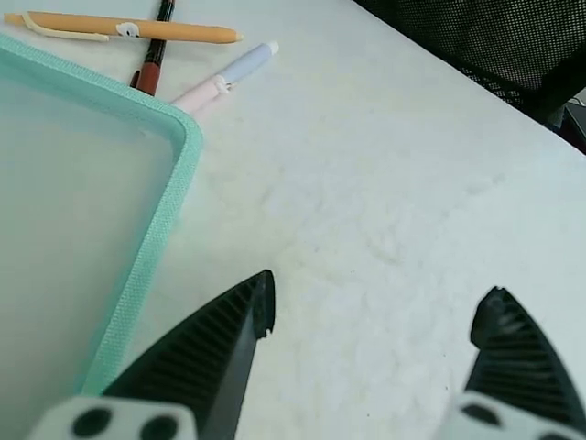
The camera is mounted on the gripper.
What's the z-distance of the spot at pixel [495, 353] from the camera? Round it. -> 4 inches
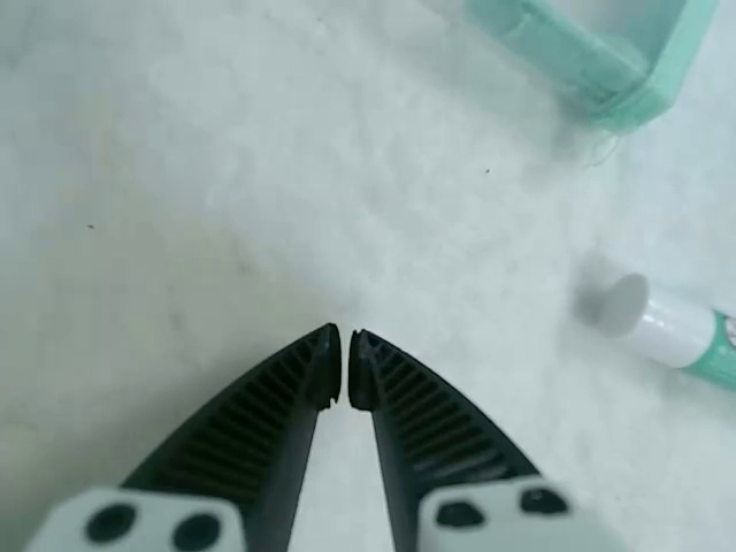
What's the z-distance of the spot at pixel [481, 280] from the camera? Round it. -> 7 inches
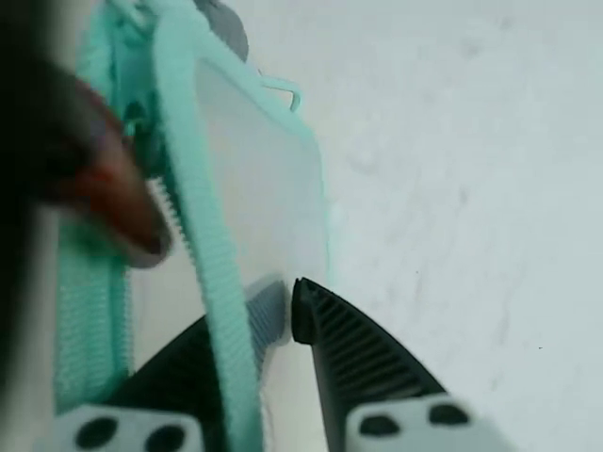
What's the z-distance of the spot at pixel [491, 292] from the camera? Round it. -> 11 inches
